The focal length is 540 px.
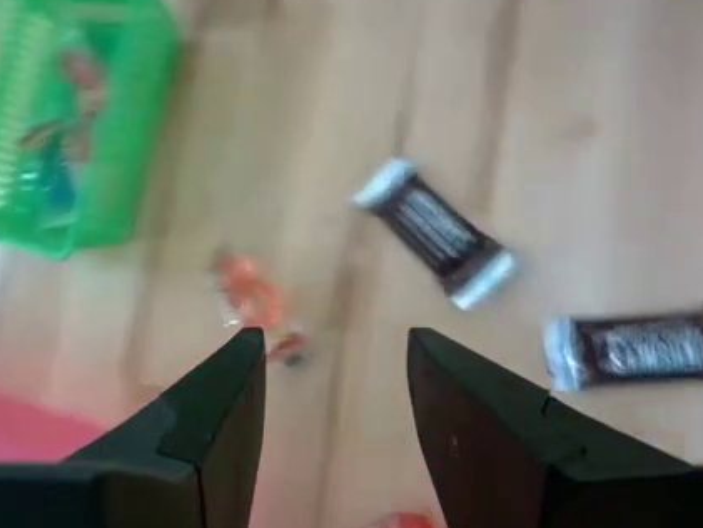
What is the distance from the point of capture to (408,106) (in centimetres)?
26.6

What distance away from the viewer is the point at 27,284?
300mm

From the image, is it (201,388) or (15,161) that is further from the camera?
(15,161)

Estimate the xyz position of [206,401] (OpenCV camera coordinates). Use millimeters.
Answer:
(-20, 18, 71)

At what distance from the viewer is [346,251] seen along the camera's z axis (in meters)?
0.265

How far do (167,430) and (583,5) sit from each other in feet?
0.879

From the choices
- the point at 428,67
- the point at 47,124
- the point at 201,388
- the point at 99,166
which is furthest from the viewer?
the point at 47,124

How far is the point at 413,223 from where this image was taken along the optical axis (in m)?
0.255

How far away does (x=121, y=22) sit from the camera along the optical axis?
0.289 metres

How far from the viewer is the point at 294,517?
25.6 centimetres

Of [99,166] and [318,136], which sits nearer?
[99,166]

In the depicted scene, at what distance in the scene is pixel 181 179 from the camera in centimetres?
28.7

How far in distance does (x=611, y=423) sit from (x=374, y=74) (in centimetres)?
19.0

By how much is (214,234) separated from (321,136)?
7.5 centimetres

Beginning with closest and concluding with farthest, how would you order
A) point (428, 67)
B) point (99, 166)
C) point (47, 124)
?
point (99, 166), point (428, 67), point (47, 124)

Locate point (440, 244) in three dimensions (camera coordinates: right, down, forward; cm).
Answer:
(3.9, -0.9, 25.1)

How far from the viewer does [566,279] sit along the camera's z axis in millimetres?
245

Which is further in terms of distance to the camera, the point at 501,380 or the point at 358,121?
the point at 358,121

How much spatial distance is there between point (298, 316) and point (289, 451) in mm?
65

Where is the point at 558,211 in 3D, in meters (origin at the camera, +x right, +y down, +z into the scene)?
(0.090, -0.023, 0.248)

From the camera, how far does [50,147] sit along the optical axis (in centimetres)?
28.6

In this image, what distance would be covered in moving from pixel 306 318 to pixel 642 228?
0.497ft

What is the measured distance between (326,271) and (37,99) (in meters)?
0.206
